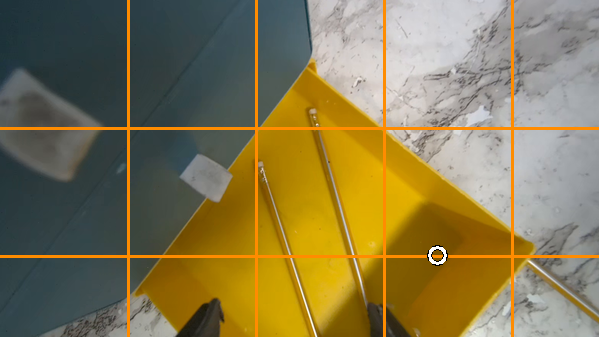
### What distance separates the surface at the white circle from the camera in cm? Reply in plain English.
About 20.5 centimeters from the camera.

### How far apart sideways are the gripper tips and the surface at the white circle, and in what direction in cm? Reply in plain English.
Approximately 11.6 centimeters to the right.

